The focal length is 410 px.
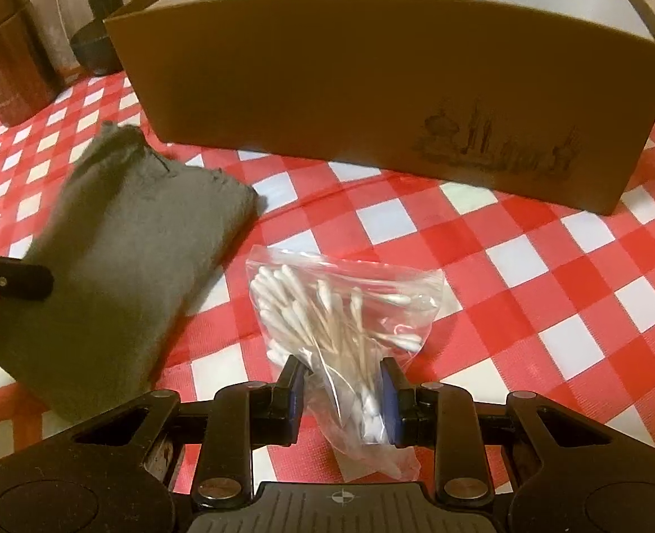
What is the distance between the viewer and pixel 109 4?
0.372 metres

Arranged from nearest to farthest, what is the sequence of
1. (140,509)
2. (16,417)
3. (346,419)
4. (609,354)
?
(140,509), (346,419), (609,354), (16,417)

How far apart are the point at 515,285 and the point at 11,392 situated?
1.022 feet

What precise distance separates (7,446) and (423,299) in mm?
257

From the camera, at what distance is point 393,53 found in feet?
0.616

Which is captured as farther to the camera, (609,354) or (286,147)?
(286,147)

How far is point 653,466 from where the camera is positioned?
1.98 inches

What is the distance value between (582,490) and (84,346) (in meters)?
0.226

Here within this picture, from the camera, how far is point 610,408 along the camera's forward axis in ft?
0.507

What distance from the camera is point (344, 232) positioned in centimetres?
23.6

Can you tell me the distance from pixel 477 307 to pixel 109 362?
0.629 feet

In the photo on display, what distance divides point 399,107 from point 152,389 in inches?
7.83

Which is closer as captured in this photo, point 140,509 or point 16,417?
point 140,509

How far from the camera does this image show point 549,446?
0.063 metres

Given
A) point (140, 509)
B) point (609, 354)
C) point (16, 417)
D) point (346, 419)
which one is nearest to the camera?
point (140, 509)

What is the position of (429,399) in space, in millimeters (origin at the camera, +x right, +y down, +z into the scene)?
(24, 32, 96)

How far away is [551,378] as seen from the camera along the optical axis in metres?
0.170

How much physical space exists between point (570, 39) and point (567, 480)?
175mm

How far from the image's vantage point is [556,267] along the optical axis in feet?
0.663

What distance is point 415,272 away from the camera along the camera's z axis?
0.574 ft

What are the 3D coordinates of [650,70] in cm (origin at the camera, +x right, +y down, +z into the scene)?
(14.5, -8.9, 13.2)

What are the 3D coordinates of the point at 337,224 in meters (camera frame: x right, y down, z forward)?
(0.006, -0.024, 0.240)

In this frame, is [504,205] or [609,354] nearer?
[609,354]
